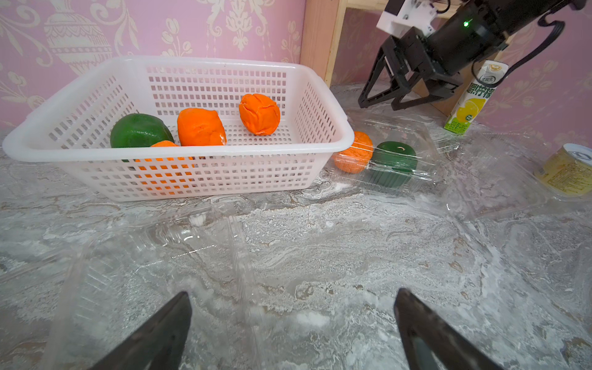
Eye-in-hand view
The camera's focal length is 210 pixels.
As a shutter curtain closes across the frame starting from the left, which is hidden last, the bright orange located at <257, 108> or the green fruit located at <140, 130>?
a: the green fruit
b: the bright orange
b

If the bright orange located at <257, 108> were moved halfway toward the green fruit located at <140, 130>, would it then be left of the green fruit located at <140, 130> in the camera's view?
a: no
b: yes
a

